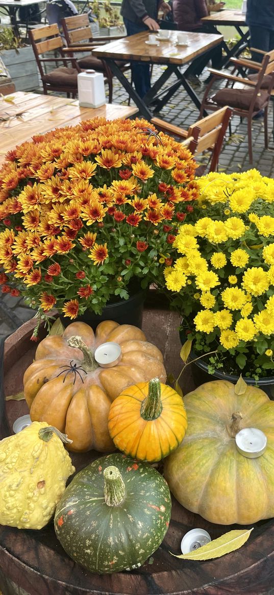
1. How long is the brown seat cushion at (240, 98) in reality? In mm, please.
379 millimeters
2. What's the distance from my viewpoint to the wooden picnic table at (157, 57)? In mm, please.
3904 millimeters
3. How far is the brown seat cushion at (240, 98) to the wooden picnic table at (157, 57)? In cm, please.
64.7 centimeters
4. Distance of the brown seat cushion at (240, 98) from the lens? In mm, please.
3960 millimeters
